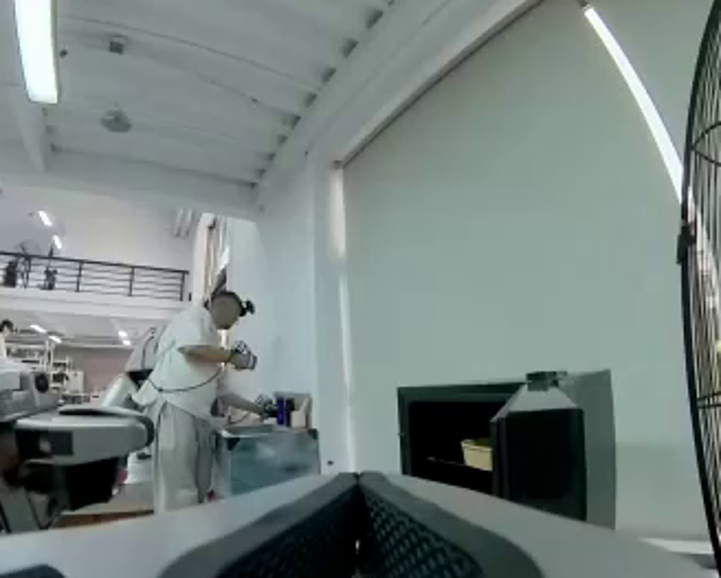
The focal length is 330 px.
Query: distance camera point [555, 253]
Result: about 3.5 feet
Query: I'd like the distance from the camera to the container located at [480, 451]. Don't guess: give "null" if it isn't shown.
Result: about 1.9 feet
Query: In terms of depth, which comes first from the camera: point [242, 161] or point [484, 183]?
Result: point [484, 183]
